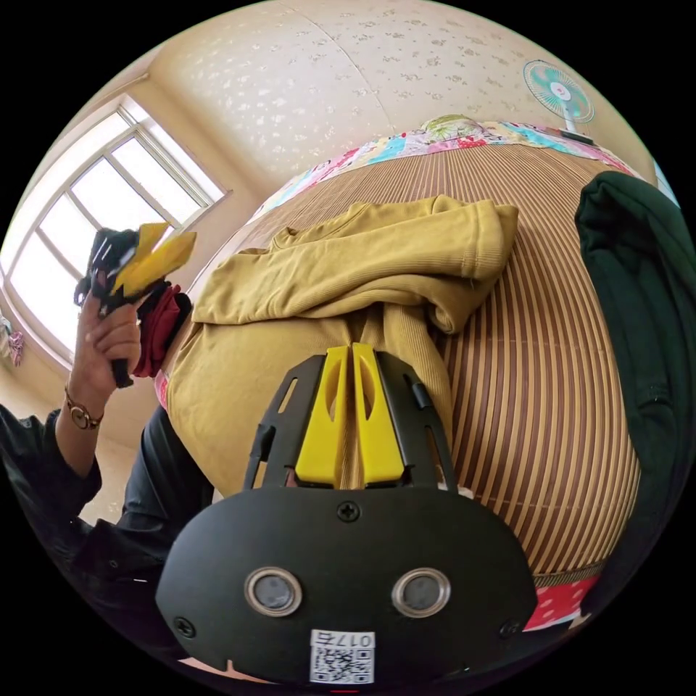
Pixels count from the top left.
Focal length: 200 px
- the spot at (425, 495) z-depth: 4.6 centimetres
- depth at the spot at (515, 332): 11.6 centimetres
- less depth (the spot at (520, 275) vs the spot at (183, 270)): the spot at (520, 275)
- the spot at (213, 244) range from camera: 129.5 centimetres
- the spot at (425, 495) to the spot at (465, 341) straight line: 11.7 centimetres
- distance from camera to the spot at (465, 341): 13.2 centimetres
